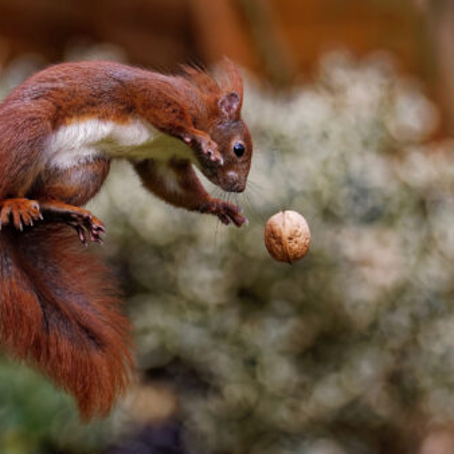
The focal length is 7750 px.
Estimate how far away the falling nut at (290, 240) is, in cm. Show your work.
Opposite edges: (288, 210), (288, 263)
True span ≈ 3.4 cm
Apparent span = 263 - 210 = 53 px
Depth = focal length × true span / apparent span = 7750 × 3.4 / 53 = 497.2 cm
